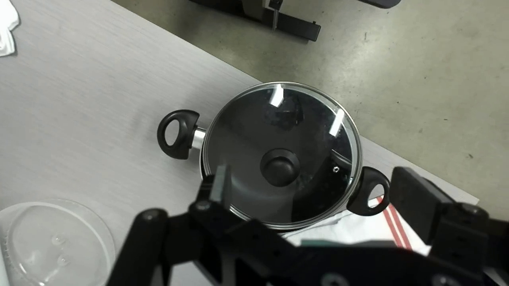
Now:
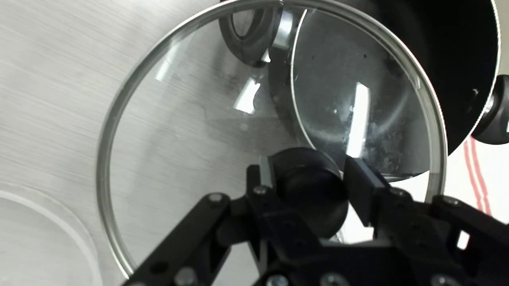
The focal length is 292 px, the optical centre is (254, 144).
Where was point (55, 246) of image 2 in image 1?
[95, 240]
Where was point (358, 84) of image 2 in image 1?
hidden
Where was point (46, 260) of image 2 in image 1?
[90, 247]
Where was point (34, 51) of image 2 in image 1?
[91, 136]
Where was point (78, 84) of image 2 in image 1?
[111, 153]
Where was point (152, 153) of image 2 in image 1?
[149, 193]
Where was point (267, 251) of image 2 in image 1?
on the gripper
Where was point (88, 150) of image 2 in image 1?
[115, 189]
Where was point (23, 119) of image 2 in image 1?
[84, 170]
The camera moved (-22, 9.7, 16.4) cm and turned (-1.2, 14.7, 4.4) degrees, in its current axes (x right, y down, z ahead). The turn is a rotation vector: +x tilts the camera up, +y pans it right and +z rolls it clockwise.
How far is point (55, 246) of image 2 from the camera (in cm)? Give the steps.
Match in image 1: (95, 240)
Lens distortion: small
Without the rotation = (95, 240) rotated by (1.2, -14.7, -4.4) degrees = (-9, 269)
Disparity in x = -9 - 55 = -64 px
Pixels from centre = -9 - 254 = -263 px
Depth = (focal length * move right - pixels from centre * move ahead) / disparity = (292 * (-22) - (-263) * 16.4) / (-64) = (-6424 - (-4313.2)) / (-64) = -2110.8 / (-64) = 33.0 cm
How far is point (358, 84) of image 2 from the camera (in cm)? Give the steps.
Match in image 1: hidden, so can't triangulate
Depth ≈ 21.5 cm
